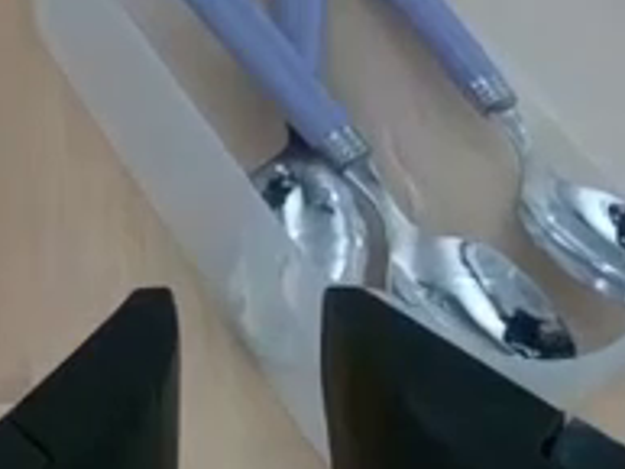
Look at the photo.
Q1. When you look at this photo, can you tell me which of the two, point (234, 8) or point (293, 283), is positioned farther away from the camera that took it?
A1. Point (234, 8).

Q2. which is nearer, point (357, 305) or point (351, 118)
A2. Point (357, 305).

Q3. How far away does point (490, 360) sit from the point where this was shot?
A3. 255 mm.

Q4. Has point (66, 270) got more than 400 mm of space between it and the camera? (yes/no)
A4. No.

